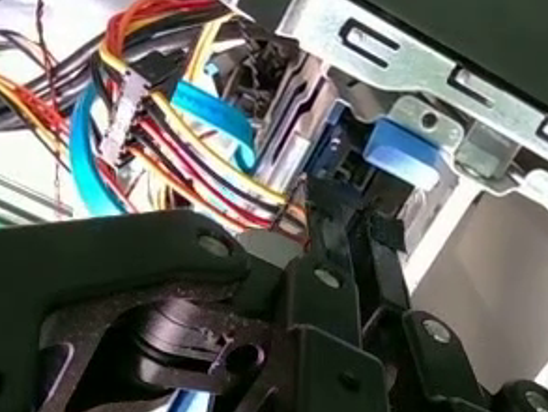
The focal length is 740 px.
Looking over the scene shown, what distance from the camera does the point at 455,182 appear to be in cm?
18.2

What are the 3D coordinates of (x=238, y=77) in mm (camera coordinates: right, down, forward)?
(-14, -51, 305)

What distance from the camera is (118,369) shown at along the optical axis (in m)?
0.11

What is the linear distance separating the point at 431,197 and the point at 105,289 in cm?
11.2

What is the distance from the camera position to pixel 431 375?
113mm

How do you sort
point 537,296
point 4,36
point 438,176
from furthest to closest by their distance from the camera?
point 4,36 → point 537,296 → point 438,176

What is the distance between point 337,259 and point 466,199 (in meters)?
0.06

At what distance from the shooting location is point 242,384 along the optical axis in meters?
0.12

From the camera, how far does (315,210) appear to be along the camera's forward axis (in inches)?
6.05

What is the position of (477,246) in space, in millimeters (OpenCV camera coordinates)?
(86, 17, 308)

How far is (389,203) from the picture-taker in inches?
7.15

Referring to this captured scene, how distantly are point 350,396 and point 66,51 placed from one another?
10.50 inches

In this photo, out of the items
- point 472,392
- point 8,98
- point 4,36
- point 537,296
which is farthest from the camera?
point 4,36

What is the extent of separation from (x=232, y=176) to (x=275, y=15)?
35 millimetres

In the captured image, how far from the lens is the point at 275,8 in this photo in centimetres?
15.2

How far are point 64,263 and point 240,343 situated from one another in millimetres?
33

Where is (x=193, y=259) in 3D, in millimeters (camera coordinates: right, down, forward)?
(-11, 8, 106)

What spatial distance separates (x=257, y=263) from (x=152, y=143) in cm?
5.5

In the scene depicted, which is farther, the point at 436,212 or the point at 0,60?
the point at 0,60

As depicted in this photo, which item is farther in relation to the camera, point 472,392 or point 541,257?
point 541,257

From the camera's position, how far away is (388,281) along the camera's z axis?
140mm

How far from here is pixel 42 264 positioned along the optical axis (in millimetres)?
89

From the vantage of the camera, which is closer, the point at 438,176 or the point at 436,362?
the point at 436,362
